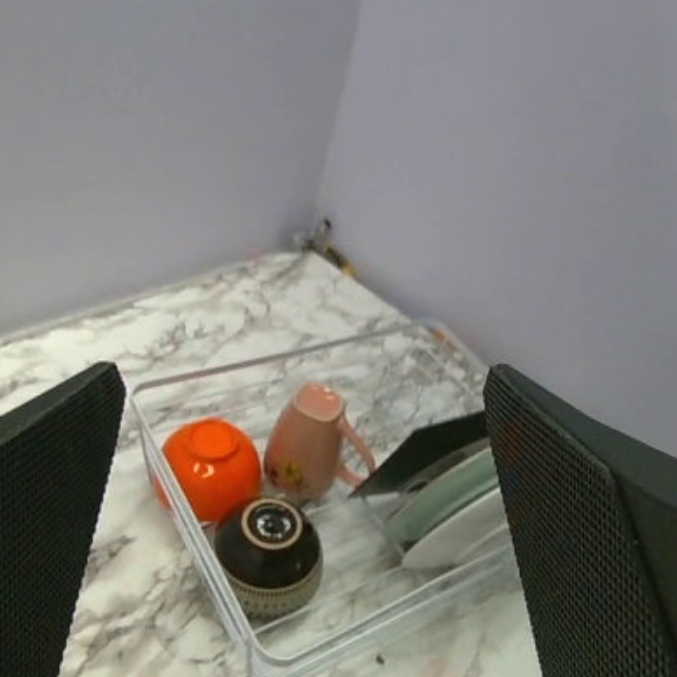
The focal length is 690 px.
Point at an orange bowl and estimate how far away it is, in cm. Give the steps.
Pixel: (212, 457)
Edge pixels: (179, 483), (254, 446)
Size in the image = √((254 − 179)² + (483 − 446)²) = 84 px
Real size ≈ 8.2 cm
Depth = focal length × real size ÷ size in the image = 690 × 8.2 ÷ 84 = 67.4 cm
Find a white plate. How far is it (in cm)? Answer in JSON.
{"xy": [473, 523], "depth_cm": 58.9}
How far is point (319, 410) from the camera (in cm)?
67.8
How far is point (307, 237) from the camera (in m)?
1.184
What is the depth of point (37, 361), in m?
0.831
